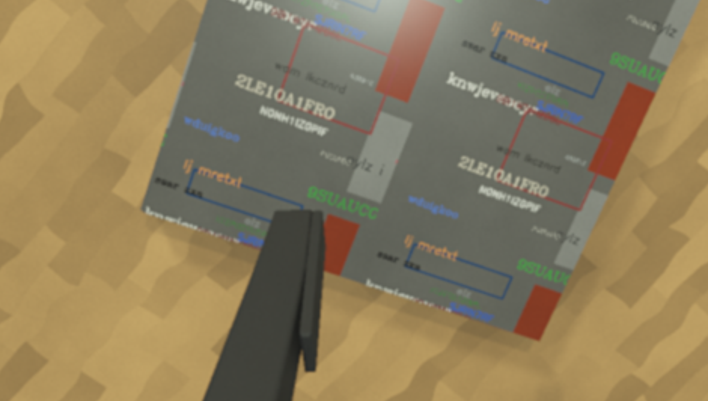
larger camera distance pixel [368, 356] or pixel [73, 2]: pixel [368, 356]
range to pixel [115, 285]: 27.9 centimetres
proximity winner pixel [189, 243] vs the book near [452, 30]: the book near [452, 30]
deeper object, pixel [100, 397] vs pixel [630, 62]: pixel [100, 397]
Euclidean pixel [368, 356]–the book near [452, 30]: 12.9 centimetres
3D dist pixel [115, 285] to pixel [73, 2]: 10.1 centimetres
